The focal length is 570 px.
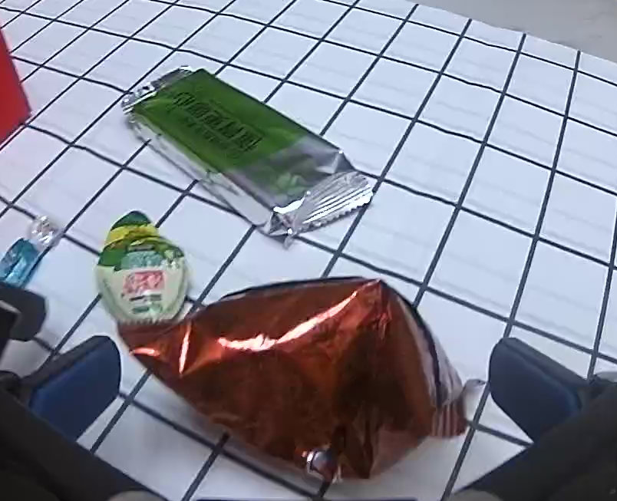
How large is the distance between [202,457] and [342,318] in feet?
0.28

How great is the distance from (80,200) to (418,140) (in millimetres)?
167

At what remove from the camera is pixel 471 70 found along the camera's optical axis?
12.31 inches

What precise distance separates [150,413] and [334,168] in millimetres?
124

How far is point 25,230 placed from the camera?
24.3 cm

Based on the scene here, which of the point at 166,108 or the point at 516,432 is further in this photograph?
the point at 166,108

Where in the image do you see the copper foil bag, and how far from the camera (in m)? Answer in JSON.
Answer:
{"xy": [311, 381], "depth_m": 0.134}

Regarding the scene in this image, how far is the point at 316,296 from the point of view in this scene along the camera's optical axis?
142 millimetres

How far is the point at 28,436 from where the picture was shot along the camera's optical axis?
0.07 metres

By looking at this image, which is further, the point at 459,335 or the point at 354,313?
the point at 459,335

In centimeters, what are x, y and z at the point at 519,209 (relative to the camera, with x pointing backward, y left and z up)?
(-25.0, -9.7, 1.8)

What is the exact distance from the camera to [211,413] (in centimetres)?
14.1

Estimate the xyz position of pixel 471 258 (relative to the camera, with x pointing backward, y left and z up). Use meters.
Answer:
(-0.235, -0.069, -0.004)

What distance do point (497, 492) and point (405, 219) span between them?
19.1 centimetres

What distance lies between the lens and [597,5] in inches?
14.69

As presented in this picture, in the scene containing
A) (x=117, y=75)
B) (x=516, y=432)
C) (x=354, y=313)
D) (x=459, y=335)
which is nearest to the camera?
(x=354, y=313)

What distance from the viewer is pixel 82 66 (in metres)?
0.32

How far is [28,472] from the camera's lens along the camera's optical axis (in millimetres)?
65
